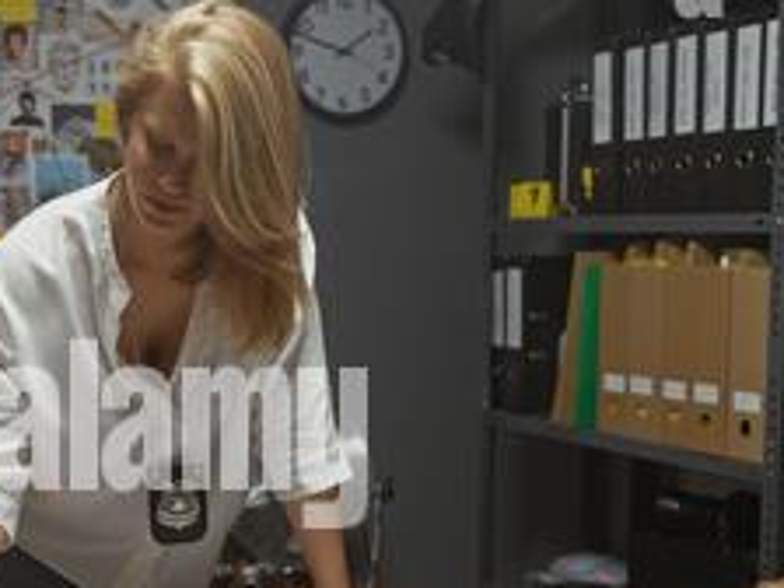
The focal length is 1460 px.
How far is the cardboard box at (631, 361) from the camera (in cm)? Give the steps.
Edge pixels: (633, 261), (629, 437)
True size ≈ 34.6 cm
Size in the image = √((633 - 629)² + (437 - 261)²) = 176 px
Distance = focal length · true size / size in the image = 1460 · 34.6 / 176 = 287.0 cm
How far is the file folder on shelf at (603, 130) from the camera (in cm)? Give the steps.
Edge pixels: (605, 49), (601, 208)
True size ≈ 32.3 cm
Size in the image = √((605 - 601)² + (208 - 49)²) = 159 px
Distance = focal length · true size / size in the image = 1460 · 32.3 / 159 = 296.6 cm
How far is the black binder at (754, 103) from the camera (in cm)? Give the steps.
Edge pixels: (755, 22), (752, 209)
True size ≈ 32.6 cm
Size in the image = √((755 - 752)² + (209 - 22)²) = 187 px
Distance = focal length · true size / size in the image = 1460 · 32.6 / 187 = 254.5 cm
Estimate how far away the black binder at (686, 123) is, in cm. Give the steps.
Edge pixels: (684, 34), (684, 194)
True size ≈ 29.7 cm
Size in the image = 194 - 34 = 160 px
Distance = focal length · true size / size in the image = 1460 · 29.7 / 160 = 271.0 cm
